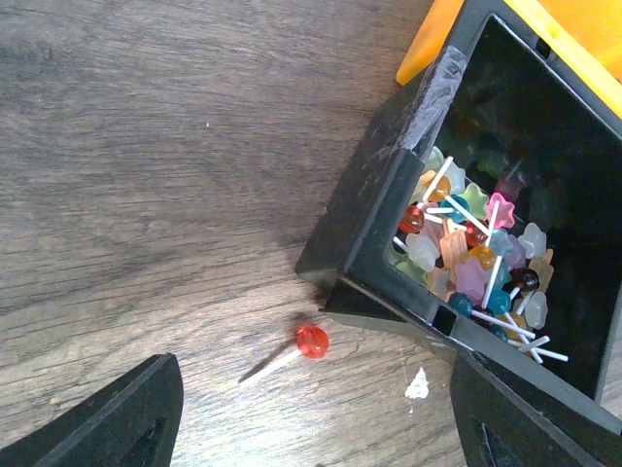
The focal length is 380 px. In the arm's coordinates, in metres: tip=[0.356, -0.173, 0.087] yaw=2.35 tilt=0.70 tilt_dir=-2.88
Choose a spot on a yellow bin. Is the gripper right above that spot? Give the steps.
Yellow bin: pixel (581, 29)
Where the gripper would land: (249, 342)
Offset right in the picture ≈ 0.202 m
Offset up in the picture ≈ 0.184 m
Picture right, in the arm's axes = (cos(yaw), sin(yaw)) = (cos(2.35), sin(2.35)) = (-0.703, 0.711)
Picture up, in the arm's axes = (-sin(yaw), cos(yaw)) = (-0.711, -0.703)
Move = offset right × picture right + offset up × picture up = 0.202 × (-0.703, 0.711) + 0.184 × (-0.711, -0.703) = (-0.273, 0.014) m
New position = tip + move = (0.356, -0.173) + (-0.273, 0.014) = (0.083, -0.159) m
Length of the move = √((-0.273)² + 0.014²) = 0.273 m
Lined up (within 0.02 m)? 0.273 ≥ 0.02, so no
